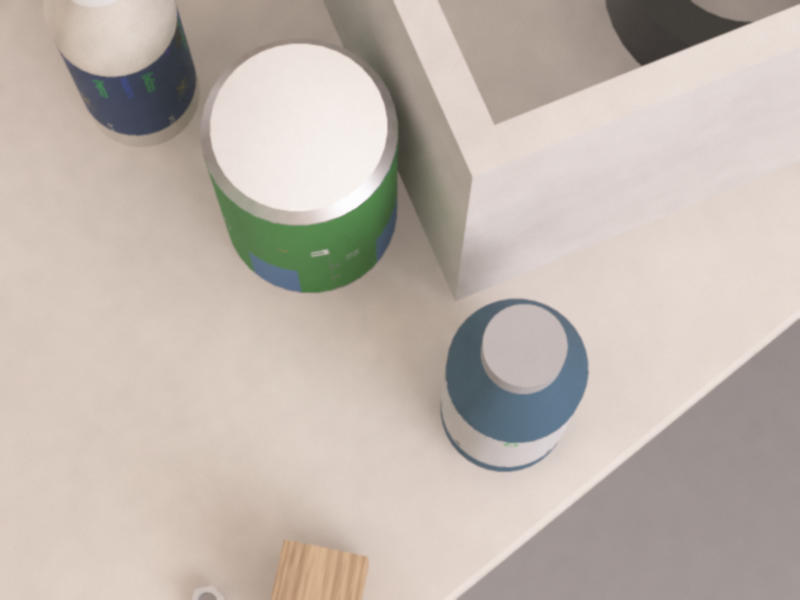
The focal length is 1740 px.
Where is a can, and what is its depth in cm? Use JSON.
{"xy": [304, 163], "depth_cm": 64.6}
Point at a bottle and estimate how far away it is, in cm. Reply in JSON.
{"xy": [512, 384], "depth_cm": 61.3}
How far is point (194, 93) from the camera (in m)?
0.75
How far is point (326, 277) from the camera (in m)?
0.72
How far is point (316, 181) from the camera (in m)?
0.64
